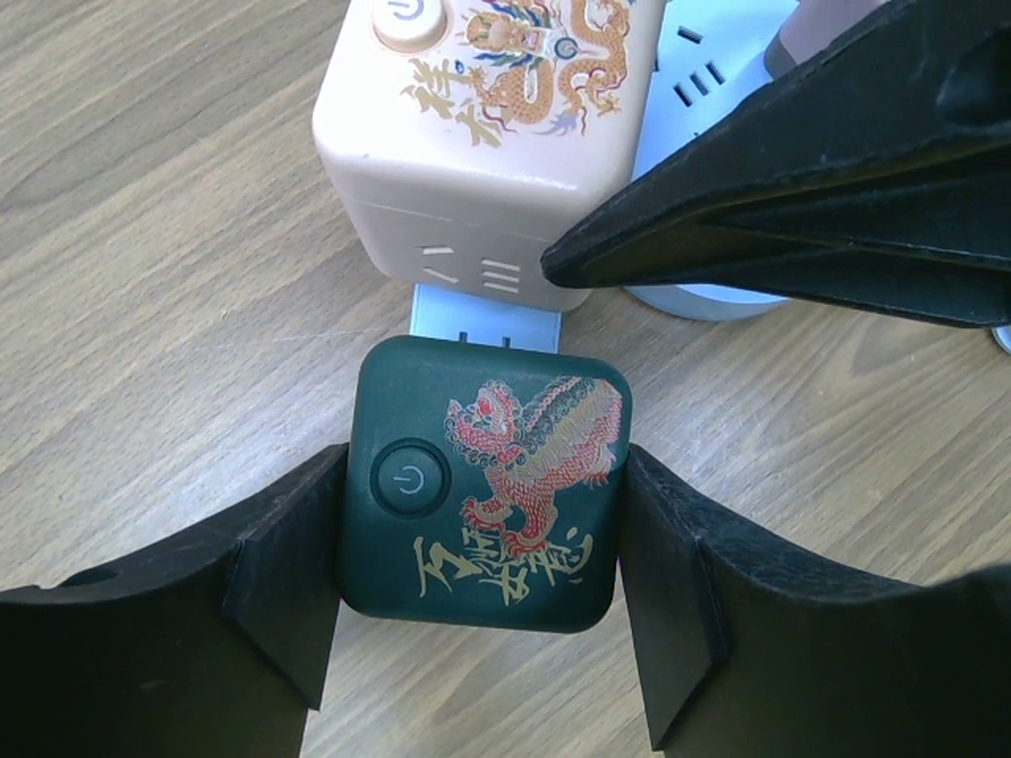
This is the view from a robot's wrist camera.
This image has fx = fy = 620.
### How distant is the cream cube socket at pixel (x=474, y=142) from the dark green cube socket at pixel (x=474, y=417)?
About 5 cm.

